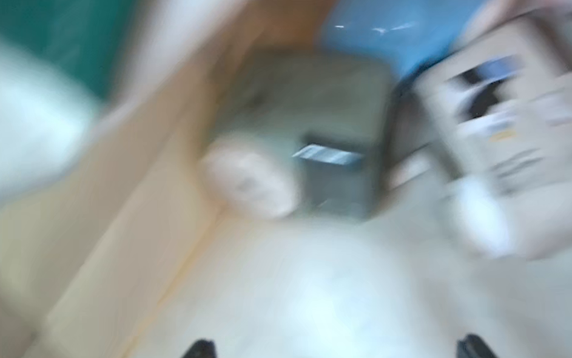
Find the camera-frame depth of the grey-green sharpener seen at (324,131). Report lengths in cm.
16.8 cm.
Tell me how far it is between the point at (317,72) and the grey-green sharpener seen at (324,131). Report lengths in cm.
3.3 cm.
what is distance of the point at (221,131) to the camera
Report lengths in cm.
18.1 cm.
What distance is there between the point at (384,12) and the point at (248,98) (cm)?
7.1 cm.
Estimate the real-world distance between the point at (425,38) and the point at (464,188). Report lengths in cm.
6.2 cm.
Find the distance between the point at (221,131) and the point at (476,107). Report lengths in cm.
10.9 cm.
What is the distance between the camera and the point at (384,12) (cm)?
17.3 cm.
